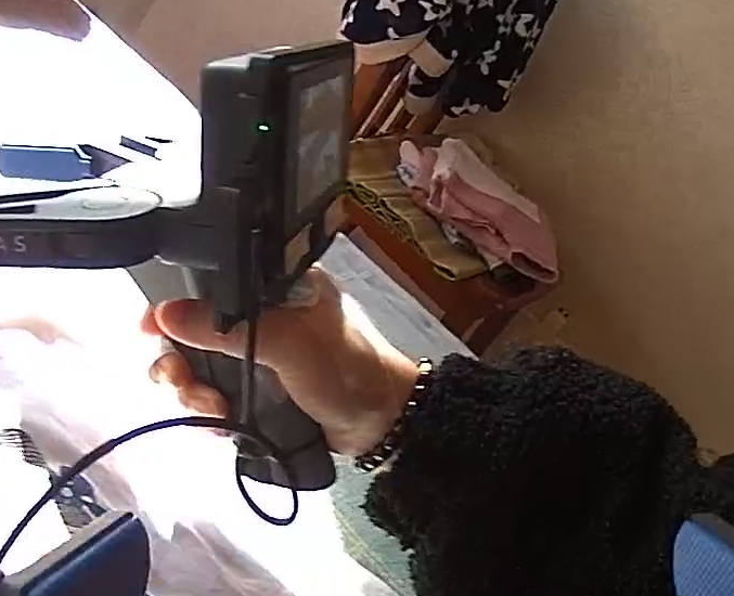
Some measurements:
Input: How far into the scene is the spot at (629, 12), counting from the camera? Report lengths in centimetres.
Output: ~138.4 cm
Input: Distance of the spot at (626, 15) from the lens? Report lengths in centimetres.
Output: ~138.7 cm
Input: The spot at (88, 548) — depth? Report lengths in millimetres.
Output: ~113 mm
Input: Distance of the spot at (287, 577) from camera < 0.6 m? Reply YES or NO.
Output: YES
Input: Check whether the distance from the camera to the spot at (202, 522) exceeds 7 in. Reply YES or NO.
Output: YES
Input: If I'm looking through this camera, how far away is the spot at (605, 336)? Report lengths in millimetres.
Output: ~1479 mm
